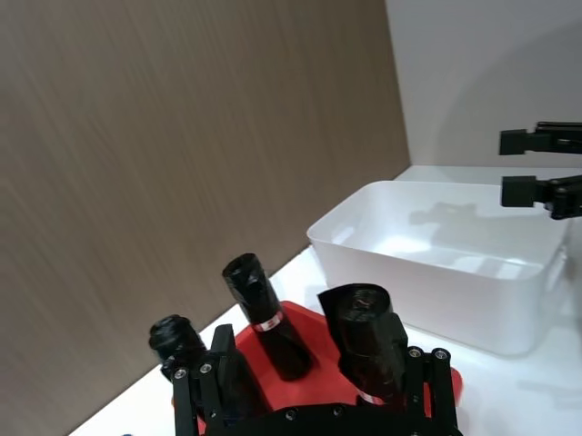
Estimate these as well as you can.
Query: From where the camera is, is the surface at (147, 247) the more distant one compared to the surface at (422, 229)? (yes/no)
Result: No
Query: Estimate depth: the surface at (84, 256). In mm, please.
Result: Looks like 452 mm.
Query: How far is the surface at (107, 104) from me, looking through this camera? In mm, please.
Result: 452 mm, roughly.
